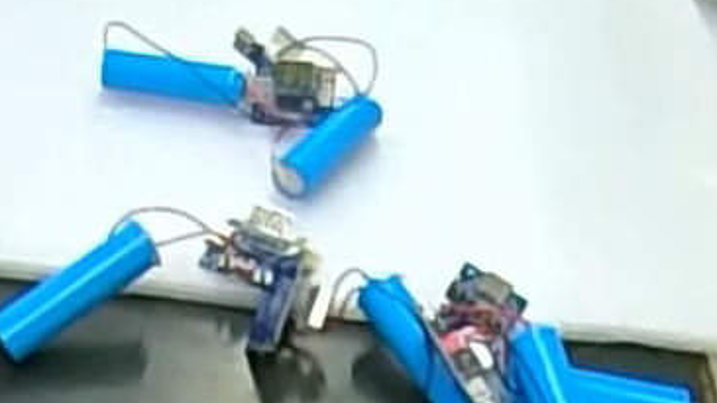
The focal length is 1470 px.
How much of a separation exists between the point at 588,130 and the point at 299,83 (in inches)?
15.31

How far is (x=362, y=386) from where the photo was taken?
43.3cm

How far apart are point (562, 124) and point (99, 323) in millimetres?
469

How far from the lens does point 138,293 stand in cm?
42.8

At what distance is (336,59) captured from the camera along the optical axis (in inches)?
19.29

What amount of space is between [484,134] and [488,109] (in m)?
0.015

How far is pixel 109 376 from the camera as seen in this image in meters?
0.421

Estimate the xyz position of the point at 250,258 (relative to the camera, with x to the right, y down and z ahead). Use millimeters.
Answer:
(-32, 17, 431)

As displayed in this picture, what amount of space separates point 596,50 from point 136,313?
0.424 meters

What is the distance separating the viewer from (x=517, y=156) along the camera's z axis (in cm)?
84.7

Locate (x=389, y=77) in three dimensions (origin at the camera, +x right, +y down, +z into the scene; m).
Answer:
(0.017, -0.070, 0.825)

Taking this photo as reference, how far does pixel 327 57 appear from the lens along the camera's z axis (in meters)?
0.490

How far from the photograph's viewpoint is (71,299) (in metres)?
0.399

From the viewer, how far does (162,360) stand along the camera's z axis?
1.398 feet

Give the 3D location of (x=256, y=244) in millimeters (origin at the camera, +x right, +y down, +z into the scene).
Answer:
(-30, 13, 434)

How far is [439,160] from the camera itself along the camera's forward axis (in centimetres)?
84.9
